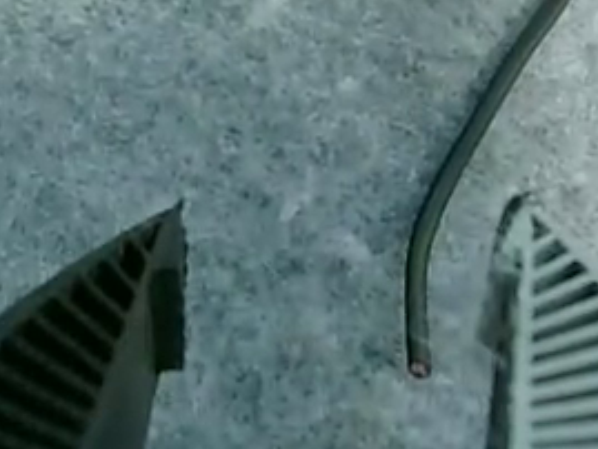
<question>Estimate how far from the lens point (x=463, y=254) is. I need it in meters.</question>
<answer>0.226 meters</answer>
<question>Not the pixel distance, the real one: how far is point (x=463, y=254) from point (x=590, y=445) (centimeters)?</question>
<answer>13.6 centimeters</answer>
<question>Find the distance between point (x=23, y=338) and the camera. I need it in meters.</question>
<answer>0.108 meters</answer>
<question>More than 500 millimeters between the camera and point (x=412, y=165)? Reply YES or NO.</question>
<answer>NO</answer>
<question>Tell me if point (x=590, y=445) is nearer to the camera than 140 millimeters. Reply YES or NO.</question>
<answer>YES</answer>
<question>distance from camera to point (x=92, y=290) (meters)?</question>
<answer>0.117 meters</answer>
